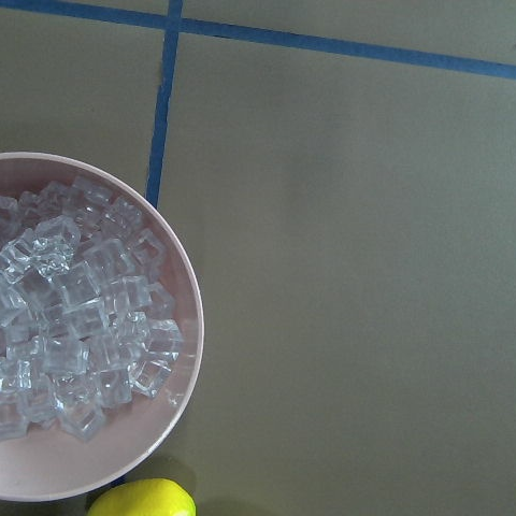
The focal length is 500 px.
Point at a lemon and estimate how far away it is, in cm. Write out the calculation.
Pixel: (152, 497)
Opposite edges: (99, 497), (190, 497)
Span in pixels = 190 - 99 = 91 px
True span ≈ 6.7 cm
Distance from the camera = focal length · true span / span in pixels = 500 · 6.7 / 91 = 36.8 cm
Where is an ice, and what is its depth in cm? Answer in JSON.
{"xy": [6, 421], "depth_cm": 33.5}
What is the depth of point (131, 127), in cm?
37.0
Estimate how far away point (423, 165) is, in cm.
37.8
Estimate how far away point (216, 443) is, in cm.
38.8
